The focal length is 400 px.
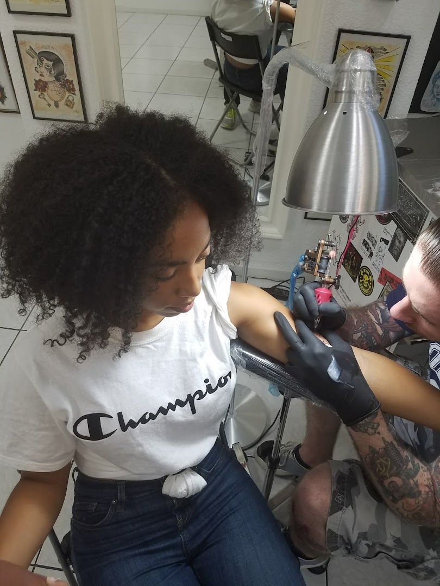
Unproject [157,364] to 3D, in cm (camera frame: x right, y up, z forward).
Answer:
(-12, -14, 79)

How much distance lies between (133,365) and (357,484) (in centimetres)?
59

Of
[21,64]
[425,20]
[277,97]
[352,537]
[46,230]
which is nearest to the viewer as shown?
[46,230]

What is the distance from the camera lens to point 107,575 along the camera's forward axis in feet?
2.63

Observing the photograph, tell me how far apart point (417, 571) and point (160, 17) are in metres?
5.94

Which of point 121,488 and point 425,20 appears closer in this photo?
point 121,488

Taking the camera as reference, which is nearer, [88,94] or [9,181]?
[9,181]

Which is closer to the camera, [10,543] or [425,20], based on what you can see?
[10,543]

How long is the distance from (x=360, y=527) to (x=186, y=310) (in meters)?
0.62

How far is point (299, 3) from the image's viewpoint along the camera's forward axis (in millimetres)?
1450

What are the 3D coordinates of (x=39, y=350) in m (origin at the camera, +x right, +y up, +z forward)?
(-0.32, -0.10, 0.71)

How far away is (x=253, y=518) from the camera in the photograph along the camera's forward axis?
0.91 m

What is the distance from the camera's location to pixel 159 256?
62cm

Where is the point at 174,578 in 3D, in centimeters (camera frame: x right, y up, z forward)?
(-9, -57, 81)

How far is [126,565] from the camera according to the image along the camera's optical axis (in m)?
0.81

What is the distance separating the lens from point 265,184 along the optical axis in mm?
2490

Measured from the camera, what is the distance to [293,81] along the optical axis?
5.16 ft

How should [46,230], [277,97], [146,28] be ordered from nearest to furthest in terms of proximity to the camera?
[46,230] → [277,97] → [146,28]

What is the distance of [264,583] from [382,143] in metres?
0.87

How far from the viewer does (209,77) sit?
12.3ft

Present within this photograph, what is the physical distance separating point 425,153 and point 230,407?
1079mm

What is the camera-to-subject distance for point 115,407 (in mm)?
749

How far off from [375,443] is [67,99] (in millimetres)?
1786
